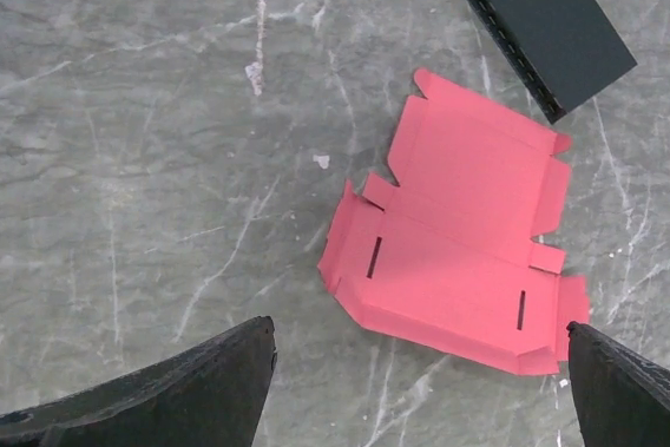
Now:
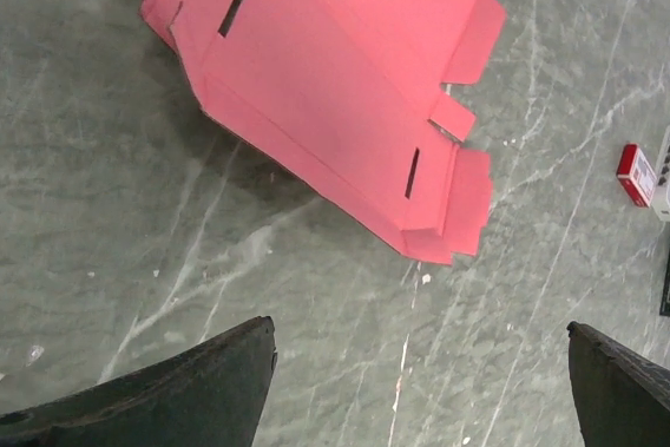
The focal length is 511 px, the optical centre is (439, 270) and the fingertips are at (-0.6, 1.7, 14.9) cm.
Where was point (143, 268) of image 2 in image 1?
[358, 416]
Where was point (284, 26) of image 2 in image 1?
[406, 254]
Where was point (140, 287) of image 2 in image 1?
[358, 427]
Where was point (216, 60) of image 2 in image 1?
[368, 295]
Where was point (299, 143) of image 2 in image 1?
[427, 321]
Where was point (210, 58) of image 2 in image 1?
[364, 295]
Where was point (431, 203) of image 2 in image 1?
[541, 327]
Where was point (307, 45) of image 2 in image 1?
[422, 258]
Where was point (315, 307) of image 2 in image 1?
[472, 421]
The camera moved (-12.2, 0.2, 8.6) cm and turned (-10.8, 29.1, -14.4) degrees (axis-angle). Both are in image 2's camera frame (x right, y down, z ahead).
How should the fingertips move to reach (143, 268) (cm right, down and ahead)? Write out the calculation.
Same point in image 1: (358, 416)
Lens distortion: small
With the camera's turn undone = (358, 416) rotated by (10.8, -29.1, 14.4) degrees = (17, 272)
Parallax in x = 17 - 143 = -126 px
Pixels from centre = 17 - 439 = -422 px
Depth = (focal length * move right - pixels from centre * move ahead) / parallax = (511 * (-12.2) - (-422) * 8.6) / (-126) = (-6234.2 - (-3629.2)) / (-126) = -2605 / (-126) = 20.7 cm
Right of the camera ~ -12.2 cm
Down from the camera ~ -0.1 cm
Offset = (right, down, depth) - fingertips = (-12.2, -0.1, 20.7) - (-0.6, 1.7, 14.9) = (-11.6, -1.8, 5.8) cm
Would closing now pinch that exact spot? no
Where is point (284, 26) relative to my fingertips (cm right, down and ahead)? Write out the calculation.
Same point in image 1: (406, 254)
Lens distortion: small
With the camera's turn undone = (406, 254) rotated by (10.8, -29.1, 14.4) degrees = (127, 95)
Parallax in x = 127 - 284 = -157 px
Pixels from centre = 127 - 439 = -312 px
Depth = (focal length * move right - pixels from centre * move ahead) / parallax = (511 * (-12.2) - (-312) * 8.6) / (-157) = (-6234.2 - (-2683.2)) / (-157) = -3551 / (-157) = 22.6 cm
Right of the camera = (x - centre x) * depth / focal length = (284 - 439) * 22.6 / 511 = -6.9 cm
Down from the camera = (y - centre y) * depth / focal length = (26 - 270) * 22.6 / 511 = -10.8 cm
Offset = (right, down, depth) - fingertips = (-6.9, -10.8, 22.6) - (-0.6, 1.7, 14.9) = (-6.3, -12.5, 7.7) cm
Would closing now pinch that exact spot? no
